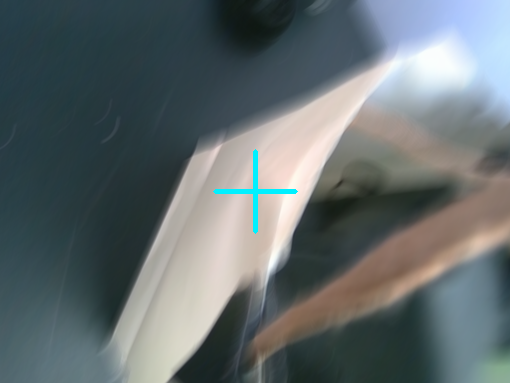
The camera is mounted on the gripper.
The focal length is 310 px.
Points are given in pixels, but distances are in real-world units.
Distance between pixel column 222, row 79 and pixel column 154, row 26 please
Approximately 9.1 centimetres
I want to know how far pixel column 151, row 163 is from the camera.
Approximately 31.9 centimetres
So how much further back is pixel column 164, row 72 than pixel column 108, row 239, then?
Approximately 4.4 centimetres
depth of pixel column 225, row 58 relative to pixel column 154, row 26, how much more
Approximately 5.2 centimetres
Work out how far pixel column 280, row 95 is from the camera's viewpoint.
Approximately 43.5 centimetres
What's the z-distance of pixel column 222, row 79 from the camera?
Approximately 37.7 centimetres
